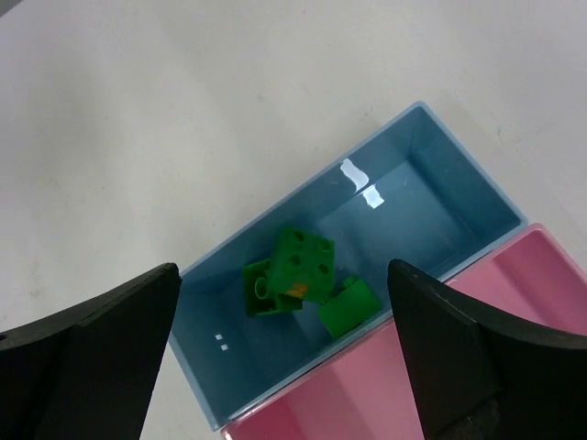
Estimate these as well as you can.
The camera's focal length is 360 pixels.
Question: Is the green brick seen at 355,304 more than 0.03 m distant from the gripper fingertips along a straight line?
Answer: yes

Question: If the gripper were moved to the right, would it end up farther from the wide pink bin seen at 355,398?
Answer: no

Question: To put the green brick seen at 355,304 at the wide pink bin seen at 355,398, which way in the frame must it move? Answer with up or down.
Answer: down

